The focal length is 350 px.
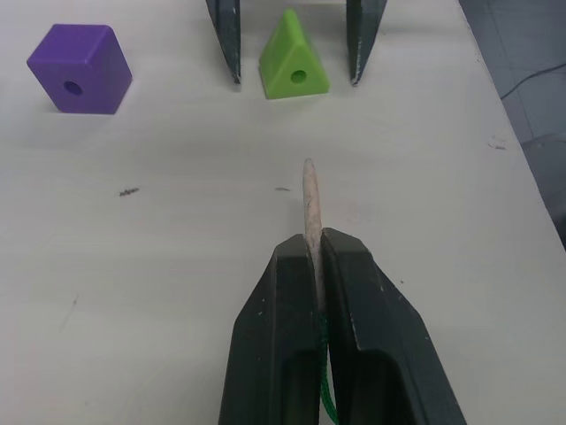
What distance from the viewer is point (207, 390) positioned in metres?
0.099

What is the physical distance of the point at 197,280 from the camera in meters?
0.119

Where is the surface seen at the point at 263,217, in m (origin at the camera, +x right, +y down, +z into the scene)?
(-0.008, 0.002, 0.132)

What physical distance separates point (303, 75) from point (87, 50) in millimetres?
95

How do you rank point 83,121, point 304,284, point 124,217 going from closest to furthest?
point 304,284 < point 124,217 < point 83,121

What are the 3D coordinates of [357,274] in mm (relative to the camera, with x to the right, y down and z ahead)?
(15, 13, 71)

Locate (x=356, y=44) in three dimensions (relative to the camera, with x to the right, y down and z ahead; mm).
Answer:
(36, -81, 167)

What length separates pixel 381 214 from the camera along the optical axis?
0.133 meters

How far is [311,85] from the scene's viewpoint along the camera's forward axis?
0.169 meters

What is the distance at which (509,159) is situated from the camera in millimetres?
148

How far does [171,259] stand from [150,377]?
38 millimetres

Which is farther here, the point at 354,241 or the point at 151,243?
the point at 151,243

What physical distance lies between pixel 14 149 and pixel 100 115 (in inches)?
1.55

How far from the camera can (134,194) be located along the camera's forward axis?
0.140 m

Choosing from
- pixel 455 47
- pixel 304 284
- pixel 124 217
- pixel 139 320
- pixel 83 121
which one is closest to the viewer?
pixel 304 284

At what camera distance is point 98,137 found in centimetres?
15.9

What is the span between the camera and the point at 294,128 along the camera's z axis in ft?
0.525

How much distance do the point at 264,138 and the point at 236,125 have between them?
0.016 meters

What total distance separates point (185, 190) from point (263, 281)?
3.04 inches

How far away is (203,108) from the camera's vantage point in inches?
6.65

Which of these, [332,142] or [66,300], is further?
[332,142]

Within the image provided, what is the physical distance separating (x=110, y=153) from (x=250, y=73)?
3.22 inches
